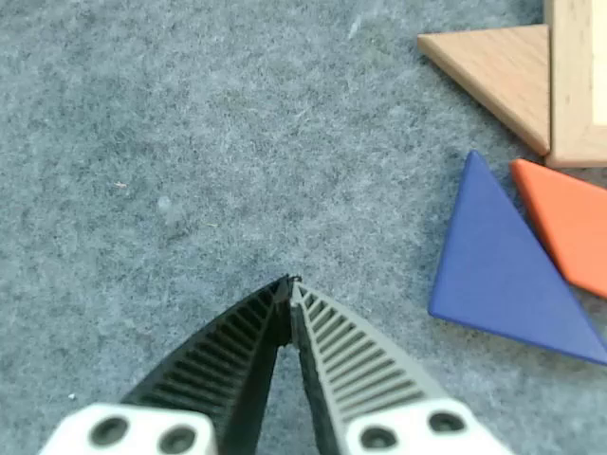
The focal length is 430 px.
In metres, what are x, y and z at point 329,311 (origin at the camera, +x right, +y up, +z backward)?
(0.006, -0.021, -0.107)

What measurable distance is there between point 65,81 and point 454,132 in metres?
0.142

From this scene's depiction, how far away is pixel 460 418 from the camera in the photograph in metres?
0.073

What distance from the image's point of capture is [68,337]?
157mm

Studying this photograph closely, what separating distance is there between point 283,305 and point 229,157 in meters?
0.057

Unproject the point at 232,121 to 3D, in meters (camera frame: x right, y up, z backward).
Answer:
(-0.024, 0.036, -0.145)

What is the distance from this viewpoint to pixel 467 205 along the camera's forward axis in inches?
4.63

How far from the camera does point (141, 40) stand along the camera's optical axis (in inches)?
6.13

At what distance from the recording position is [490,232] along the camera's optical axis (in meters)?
0.115

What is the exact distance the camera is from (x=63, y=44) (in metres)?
0.164

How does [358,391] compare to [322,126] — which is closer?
[358,391]

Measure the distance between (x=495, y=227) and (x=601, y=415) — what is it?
5.9cm

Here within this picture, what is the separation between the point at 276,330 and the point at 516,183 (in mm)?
80

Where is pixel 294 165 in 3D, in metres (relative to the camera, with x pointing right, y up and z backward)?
(-0.003, 0.021, -0.139)

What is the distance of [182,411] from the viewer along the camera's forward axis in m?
0.079

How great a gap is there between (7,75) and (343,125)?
0.452ft

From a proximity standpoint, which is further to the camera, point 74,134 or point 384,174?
point 74,134

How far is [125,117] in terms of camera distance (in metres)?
0.155

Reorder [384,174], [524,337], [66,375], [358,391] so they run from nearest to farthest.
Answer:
[358,391], [524,337], [384,174], [66,375]

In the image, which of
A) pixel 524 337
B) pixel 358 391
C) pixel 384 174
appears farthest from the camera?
pixel 384 174

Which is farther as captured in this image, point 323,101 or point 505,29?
point 323,101

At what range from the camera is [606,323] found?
0.117 meters

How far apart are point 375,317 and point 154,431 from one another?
3.04 inches
